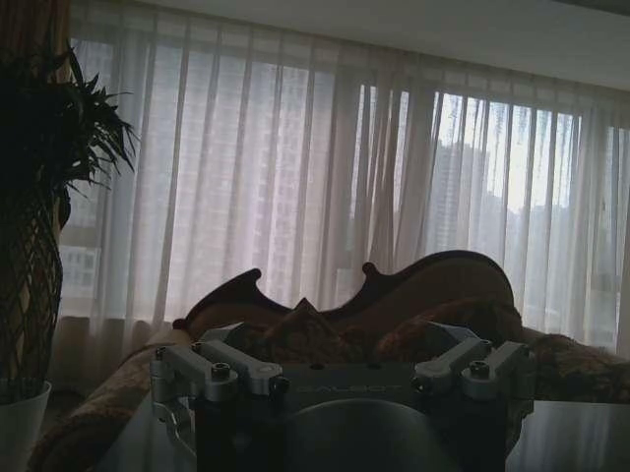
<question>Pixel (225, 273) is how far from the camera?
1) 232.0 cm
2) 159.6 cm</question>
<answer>1</answer>
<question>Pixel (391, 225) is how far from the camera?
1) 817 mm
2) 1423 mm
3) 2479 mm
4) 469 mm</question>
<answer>3</answer>
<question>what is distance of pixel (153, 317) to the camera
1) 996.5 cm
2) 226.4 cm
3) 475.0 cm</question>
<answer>2</answer>
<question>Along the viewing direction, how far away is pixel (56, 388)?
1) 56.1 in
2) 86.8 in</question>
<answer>2</answer>
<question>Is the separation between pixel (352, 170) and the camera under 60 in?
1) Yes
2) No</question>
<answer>2</answer>
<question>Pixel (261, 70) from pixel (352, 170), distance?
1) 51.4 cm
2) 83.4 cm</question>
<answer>2</answer>
